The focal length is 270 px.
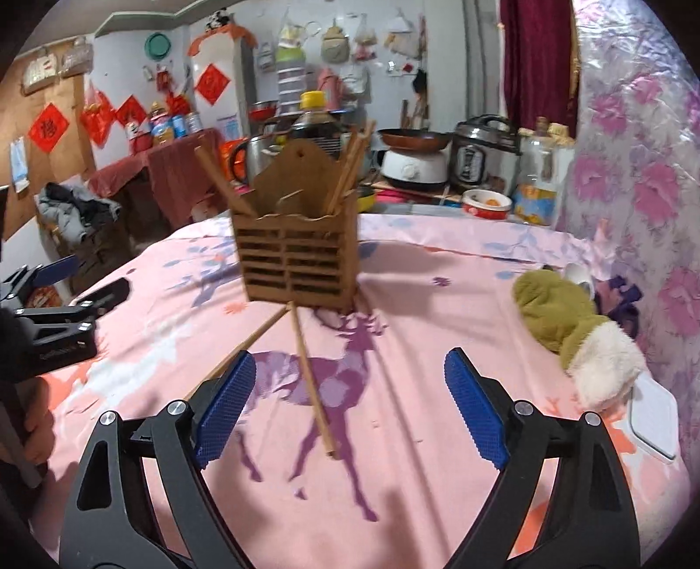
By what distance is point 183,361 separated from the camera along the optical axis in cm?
24.2

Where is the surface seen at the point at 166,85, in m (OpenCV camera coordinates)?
(-1.965, -2.080, 1.779)

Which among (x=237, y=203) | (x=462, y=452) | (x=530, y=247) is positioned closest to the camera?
(x=462, y=452)

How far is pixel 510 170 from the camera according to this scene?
707 millimetres

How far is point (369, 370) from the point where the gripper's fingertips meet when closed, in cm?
11.8

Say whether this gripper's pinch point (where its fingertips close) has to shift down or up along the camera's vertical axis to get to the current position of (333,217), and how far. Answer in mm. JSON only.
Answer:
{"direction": "up", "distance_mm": 99}

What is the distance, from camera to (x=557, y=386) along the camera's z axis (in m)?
0.191

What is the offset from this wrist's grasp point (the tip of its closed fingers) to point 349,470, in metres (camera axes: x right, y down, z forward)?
(-0.002, 0.098, 0.027)

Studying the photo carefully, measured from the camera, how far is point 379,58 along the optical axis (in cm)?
170.5

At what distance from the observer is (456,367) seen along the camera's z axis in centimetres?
9.9

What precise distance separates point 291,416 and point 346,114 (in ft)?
7.280

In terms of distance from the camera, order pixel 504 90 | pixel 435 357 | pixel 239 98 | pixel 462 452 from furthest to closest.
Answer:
pixel 239 98 > pixel 504 90 > pixel 435 357 > pixel 462 452

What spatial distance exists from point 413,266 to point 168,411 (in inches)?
14.67

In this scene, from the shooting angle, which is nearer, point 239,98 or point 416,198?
point 416,198

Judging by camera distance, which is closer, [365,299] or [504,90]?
[365,299]

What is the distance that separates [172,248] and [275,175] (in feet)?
1.257

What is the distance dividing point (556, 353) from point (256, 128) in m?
2.658

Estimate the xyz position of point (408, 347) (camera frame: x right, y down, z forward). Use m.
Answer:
(0.058, 0.067, 0.259)

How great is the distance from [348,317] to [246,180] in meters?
0.950

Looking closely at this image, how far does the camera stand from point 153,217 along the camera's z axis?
2036mm

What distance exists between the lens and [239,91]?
1812 mm

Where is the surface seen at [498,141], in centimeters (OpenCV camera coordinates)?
(46.7, -44.0, 67.8)

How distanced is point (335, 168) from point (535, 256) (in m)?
0.390

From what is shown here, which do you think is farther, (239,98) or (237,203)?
(239,98)

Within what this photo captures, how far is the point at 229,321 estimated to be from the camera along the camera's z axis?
30.3 cm

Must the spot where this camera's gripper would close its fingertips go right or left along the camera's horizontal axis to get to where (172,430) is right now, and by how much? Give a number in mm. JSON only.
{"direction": "left", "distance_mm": 51}

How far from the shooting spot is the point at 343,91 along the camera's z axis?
1.787 meters
